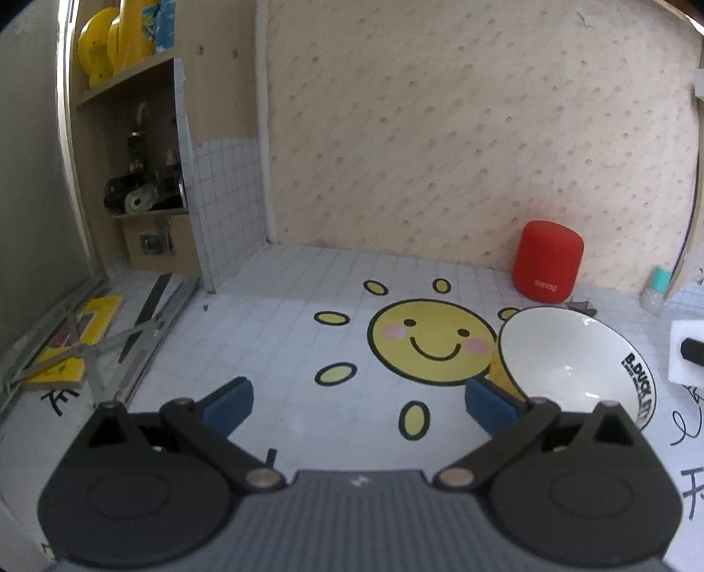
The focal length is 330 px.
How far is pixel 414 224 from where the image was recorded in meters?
0.579

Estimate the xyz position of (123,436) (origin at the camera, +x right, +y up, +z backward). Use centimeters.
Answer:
(-6.9, -3.8, -7.2)

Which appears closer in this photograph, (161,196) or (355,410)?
(355,410)

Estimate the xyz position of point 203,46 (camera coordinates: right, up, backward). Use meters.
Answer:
(-0.253, 0.421, -0.356)

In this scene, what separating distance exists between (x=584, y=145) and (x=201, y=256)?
657 mm

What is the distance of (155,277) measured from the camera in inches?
19.24

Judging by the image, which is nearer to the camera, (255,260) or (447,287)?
(447,287)

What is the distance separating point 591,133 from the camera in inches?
15.26

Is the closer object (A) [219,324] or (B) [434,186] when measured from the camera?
(A) [219,324]

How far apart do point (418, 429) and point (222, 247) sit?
42.6 centimetres

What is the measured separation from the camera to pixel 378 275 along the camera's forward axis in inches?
20.29

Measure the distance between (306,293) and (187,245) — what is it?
9.25 inches

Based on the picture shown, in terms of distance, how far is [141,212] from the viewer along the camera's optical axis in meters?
0.518

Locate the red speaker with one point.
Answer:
[549, 267]

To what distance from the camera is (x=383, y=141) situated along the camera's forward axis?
1.645 feet

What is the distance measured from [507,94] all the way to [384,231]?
0.338m

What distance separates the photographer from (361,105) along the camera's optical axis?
1.537ft

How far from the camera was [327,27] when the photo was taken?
389 mm
